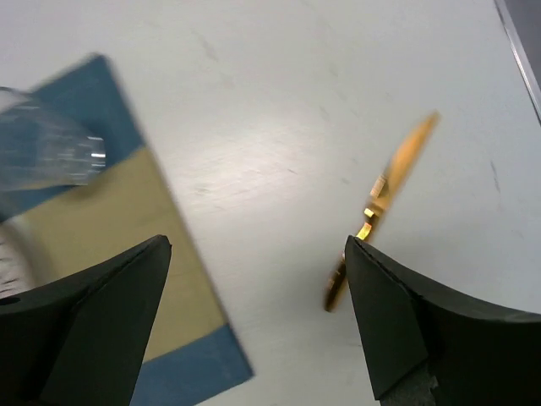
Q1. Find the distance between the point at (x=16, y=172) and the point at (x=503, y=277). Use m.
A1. About 0.448 metres

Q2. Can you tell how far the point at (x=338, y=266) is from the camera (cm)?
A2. About 32.1 centimetres

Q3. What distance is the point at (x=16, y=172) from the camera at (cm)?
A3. About 27.8 centimetres

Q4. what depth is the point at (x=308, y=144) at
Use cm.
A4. About 32.3 centimetres

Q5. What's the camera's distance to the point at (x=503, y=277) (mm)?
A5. About 309 millimetres

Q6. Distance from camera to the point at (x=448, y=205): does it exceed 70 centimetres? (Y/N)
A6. N

